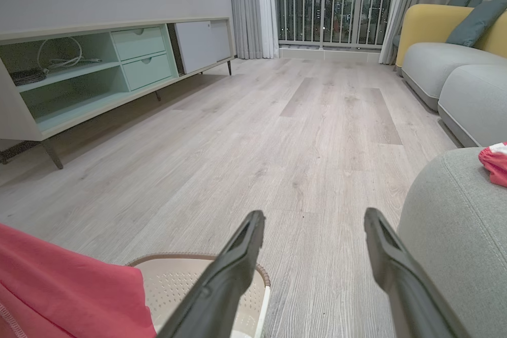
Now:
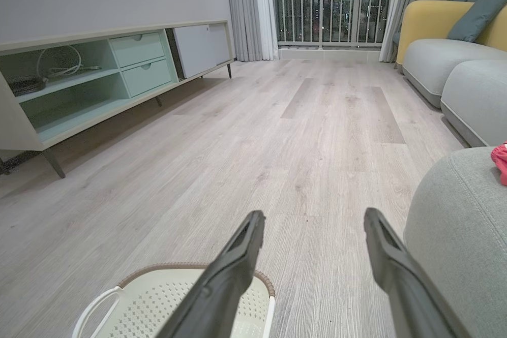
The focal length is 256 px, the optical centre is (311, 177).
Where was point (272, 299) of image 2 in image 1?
[268, 289]
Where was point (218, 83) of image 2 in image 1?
[218, 79]
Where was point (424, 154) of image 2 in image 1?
[420, 155]
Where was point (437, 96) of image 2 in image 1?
[435, 99]
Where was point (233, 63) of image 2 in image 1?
[233, 60]
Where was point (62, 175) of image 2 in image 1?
[60, 166]
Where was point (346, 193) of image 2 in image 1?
[342, 191]
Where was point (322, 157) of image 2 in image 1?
[319, 155]
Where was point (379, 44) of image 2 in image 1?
[379, 46]
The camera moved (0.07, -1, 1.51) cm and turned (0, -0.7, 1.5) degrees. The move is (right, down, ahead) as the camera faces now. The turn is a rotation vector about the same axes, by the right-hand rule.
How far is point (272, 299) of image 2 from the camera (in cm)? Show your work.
Match in image 1: (268, 289)
Lens distortion: small
Without the rotation = (268, 289) rotated by (0, 0.7, -1.5) degrees = (274, 290)
Shift in y = 290 - 299 = -9 px, too small to triangulate
Estimated depth ≈ 43.5 cm
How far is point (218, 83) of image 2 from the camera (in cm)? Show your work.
Match in image 1: (218, 79)
Lens distortion: small
Without the rotation = (218, 79) rotated by (0, 0.7, -1.5) degrees = (219, 82)
Shift in x = 219 - 218 = 1 px, too small to triangulate
Estimated depth ≈ 258.4 cm
